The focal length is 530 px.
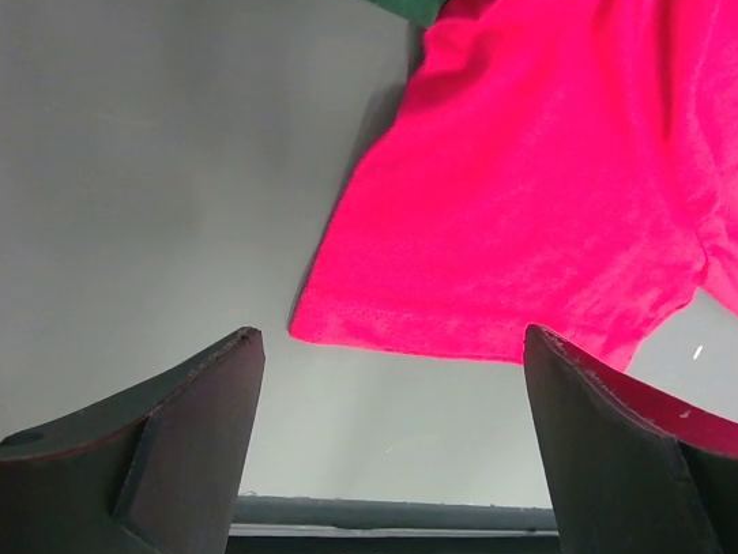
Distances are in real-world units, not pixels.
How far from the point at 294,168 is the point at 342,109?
0.024 metres

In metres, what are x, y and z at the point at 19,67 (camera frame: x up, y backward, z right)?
(0.056, -0.142, -0.093)

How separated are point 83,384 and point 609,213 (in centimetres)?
21.3

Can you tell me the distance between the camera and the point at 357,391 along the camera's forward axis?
0.751ft

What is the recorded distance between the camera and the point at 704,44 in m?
0.173

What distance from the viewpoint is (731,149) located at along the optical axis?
218 millimetres

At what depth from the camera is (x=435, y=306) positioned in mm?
216

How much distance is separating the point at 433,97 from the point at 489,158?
0.109 ft

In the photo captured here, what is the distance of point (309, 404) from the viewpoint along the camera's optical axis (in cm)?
22.5

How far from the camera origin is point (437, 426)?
25.3 centimetres

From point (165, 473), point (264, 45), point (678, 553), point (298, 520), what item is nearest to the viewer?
point (678, 553)

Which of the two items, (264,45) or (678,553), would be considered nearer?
(678,553)

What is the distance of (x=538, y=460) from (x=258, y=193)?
0.212 metres

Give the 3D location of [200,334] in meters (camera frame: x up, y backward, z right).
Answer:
(-0.021, -0.196, -0.061)

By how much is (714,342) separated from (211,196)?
268 mm

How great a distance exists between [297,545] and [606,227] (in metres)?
0.213

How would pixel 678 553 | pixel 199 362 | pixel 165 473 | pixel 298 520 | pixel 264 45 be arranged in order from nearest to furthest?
pixel 678 553
pixel 165 473
pixel 199 362
pixel 264 45
pixel 298 520

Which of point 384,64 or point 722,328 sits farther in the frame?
point 722,328

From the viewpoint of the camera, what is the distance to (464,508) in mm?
293

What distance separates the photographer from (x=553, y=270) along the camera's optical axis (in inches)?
8.81

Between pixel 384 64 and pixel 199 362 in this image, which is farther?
pixel 384 64

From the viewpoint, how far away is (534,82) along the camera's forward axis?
0.180 meters

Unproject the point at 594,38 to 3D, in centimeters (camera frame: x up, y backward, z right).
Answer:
(8.1, -17.5, 7.7)
